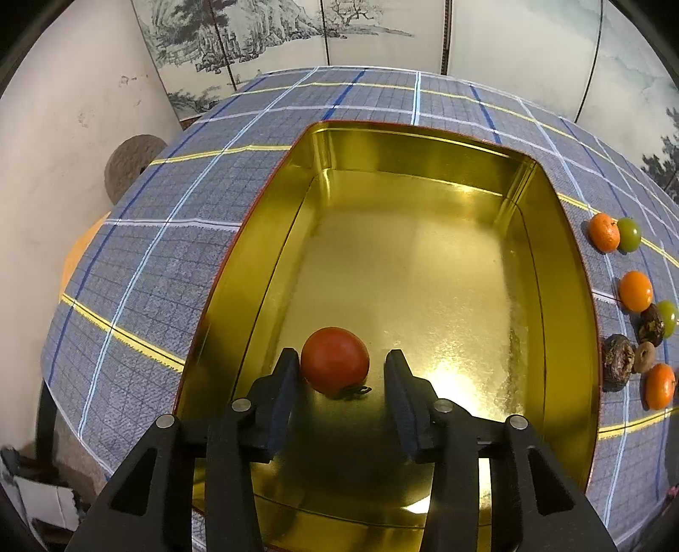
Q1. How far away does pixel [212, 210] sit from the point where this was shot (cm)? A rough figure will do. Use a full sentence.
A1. From the viewpoint of this photo, pixel [212, 210] is 20 centimeters away.

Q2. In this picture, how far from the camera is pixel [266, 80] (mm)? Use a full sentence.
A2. The z-distance from the camera to pixel [266, 80] is 389 millimeters.

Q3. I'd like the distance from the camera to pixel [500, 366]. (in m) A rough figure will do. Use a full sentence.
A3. In camera coordinates, pixel [500, 366] has a depth of 0.12 meters.

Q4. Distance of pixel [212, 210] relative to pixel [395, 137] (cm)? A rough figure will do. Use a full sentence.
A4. A string stretched from pixel [395, 137] to pixel [212, 210] would measure 16 centimeters.

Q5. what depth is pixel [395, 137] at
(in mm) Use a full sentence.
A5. From the viewpoint of this photo, pixel [395, 137] is 162 millimeters away.

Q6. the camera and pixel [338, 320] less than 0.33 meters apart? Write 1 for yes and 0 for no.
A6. 1

